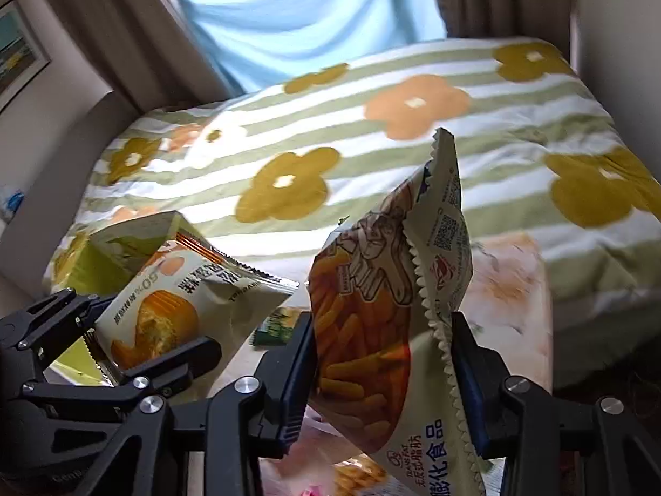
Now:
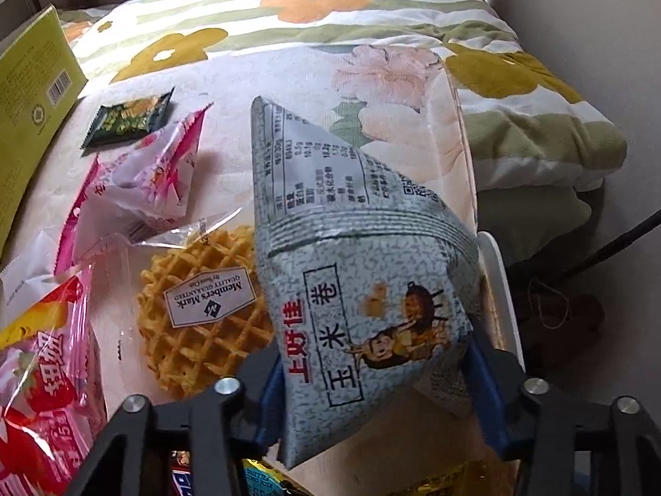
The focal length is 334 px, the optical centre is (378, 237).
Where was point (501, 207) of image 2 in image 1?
[599, 330]
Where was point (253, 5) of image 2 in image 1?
[358, 117]
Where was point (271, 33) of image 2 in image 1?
[383, 155]
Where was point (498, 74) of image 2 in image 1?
[597, 199]
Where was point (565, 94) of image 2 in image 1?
[658, 210]
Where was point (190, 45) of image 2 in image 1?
[307, 169]
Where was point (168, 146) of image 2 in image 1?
hidden
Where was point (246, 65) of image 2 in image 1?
hidden
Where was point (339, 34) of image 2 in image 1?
hidden
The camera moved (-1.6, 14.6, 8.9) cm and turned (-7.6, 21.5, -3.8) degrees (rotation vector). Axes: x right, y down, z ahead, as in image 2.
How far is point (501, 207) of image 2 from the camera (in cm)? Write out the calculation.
Same point in image 1: (599, 330)
Lens distortion: too large to triangulate
Estimated depth ≈ 46.3 cm
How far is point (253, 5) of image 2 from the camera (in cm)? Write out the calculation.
Same point in image 1: (358, 117)
Lens distortion: too large to triangulate
Estimated depth ≈ 65.7 cm
